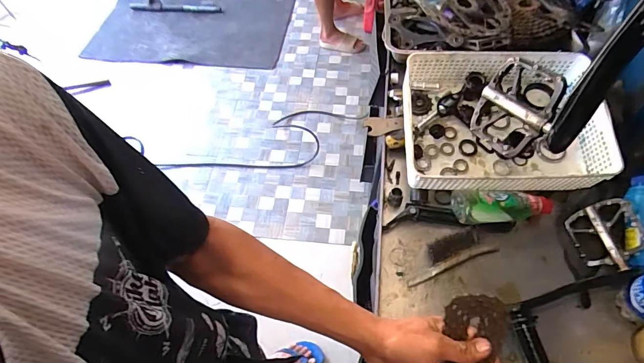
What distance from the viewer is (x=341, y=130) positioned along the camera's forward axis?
1.88 m

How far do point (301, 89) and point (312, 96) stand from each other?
7.6 centimetres

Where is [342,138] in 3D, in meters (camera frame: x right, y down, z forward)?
(0.103, -0.214, 1.853)

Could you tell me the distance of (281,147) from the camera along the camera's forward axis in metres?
1.83

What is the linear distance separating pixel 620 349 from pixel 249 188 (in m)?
1.43

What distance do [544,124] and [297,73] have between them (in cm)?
181.8

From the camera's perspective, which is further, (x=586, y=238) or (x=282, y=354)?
(x=282, y=354)

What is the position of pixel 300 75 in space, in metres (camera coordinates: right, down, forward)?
(-0.122, -0.594, 2.092)

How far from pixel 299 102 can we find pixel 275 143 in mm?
300

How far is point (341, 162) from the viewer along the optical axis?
1.75m

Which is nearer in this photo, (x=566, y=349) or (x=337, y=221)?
(x=566, y=349)

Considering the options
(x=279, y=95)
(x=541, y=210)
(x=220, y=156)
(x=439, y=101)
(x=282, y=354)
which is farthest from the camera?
(x=279, y=95)

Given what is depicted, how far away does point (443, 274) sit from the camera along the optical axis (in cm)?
60.9

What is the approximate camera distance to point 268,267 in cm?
43.1

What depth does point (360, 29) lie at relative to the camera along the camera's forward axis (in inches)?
86.87

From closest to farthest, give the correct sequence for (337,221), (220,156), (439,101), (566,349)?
(566,349), (439,101), (337,221), (220,156)

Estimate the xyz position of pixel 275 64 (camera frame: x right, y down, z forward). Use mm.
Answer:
(-278, -696, 2227)

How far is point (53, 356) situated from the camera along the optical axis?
197 millimetres

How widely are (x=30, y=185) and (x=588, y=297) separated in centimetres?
69.5

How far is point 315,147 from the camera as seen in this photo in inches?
70.69

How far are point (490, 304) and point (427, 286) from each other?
8.07 inches

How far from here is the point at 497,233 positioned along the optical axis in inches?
25.54
